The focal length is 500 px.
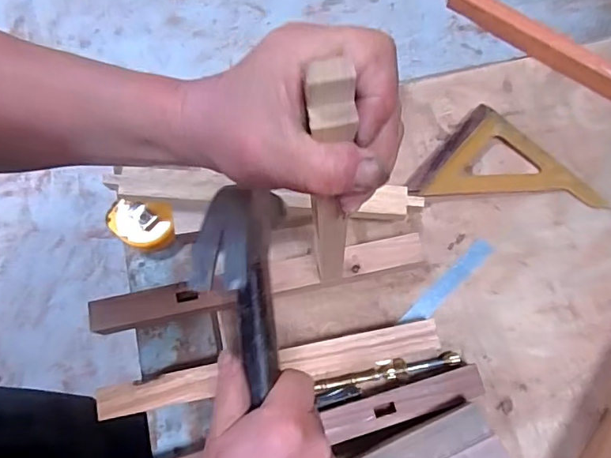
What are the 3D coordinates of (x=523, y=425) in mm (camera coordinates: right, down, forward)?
(215, 193, 466)

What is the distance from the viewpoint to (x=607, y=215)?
520 millimetres

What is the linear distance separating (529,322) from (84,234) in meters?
1.153

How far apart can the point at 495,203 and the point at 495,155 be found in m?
0.056

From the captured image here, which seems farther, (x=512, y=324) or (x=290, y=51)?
(x=512, y=324)

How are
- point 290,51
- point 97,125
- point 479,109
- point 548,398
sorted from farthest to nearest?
1. point 479,109
2. point 548,398
3. point 97,125
4. point 290,51

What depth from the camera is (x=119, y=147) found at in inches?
10.94

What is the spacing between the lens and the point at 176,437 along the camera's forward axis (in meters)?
0.493

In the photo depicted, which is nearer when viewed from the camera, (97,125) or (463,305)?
(97,125)

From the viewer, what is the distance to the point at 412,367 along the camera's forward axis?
479 mm

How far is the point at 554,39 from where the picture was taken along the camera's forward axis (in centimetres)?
55.5

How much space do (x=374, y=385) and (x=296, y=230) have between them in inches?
7.17

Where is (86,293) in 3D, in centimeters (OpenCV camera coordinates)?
(-54.2, 16.2, 127.5)

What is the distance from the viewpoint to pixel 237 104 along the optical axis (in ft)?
0.757

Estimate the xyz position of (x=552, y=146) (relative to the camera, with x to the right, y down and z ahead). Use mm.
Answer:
(283, -94, 552)

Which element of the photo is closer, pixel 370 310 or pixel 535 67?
pixel 370 310

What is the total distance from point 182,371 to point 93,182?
1.035m

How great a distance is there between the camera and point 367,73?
0.682 ft

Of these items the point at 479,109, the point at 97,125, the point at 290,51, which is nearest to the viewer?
the point at 290,51

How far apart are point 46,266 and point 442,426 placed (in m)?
1.182

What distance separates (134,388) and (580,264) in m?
0.468

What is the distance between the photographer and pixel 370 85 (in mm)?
210

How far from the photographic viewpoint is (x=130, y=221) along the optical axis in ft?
1.755
